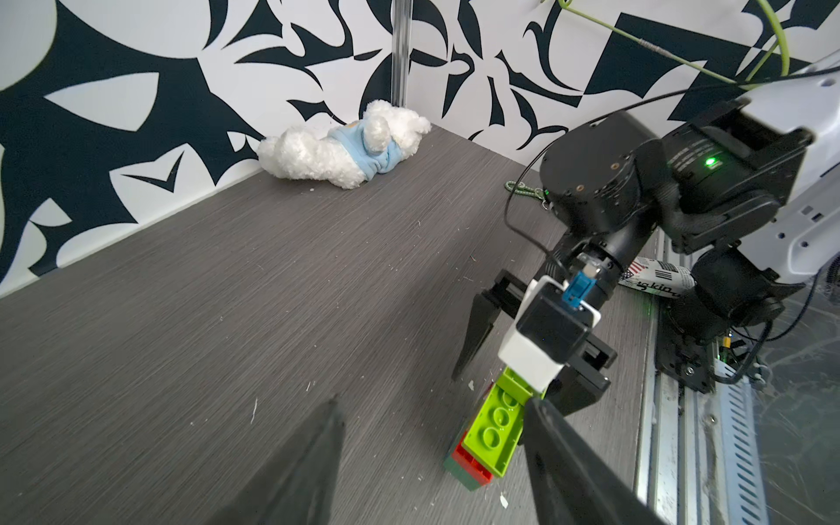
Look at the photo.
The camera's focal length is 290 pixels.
You're looking through the wrist camera. How would you move to aim straight at the small green brick at 491,440 in inches? Tell me briefly.
The move is 1.8 inches to the right and 4.6 inches down.
How far does the TCP still need to travel forward to reach the level of the small green brick at 491,440 in inches? Tell me briefly.
About 2.7 inches.
